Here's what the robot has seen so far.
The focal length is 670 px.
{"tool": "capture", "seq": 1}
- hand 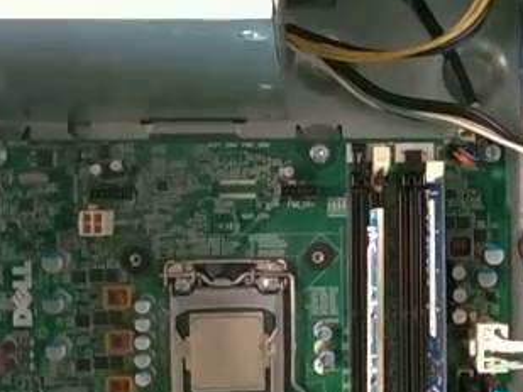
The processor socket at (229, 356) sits 273 mm from the camera.
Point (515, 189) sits 287 mm from the camera.
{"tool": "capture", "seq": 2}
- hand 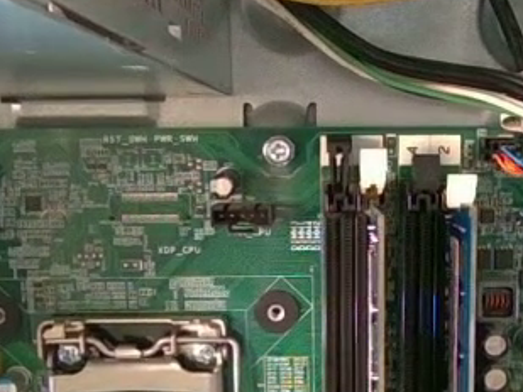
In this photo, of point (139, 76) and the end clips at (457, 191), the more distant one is the end clips at (457, 191).
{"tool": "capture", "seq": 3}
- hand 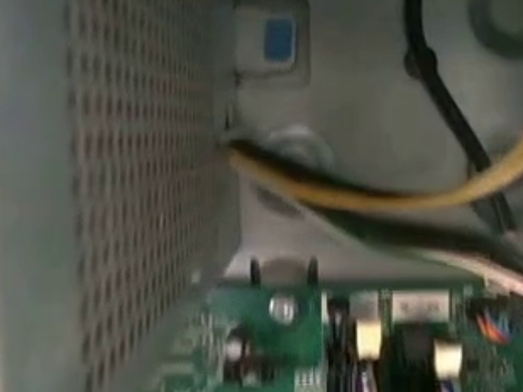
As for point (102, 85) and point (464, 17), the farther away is point (464, 17).
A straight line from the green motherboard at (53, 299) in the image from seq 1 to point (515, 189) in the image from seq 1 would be 200 mm long.
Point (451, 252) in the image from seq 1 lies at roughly 268 mm from the camera.
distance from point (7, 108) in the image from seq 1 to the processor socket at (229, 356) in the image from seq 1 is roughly 129 mm
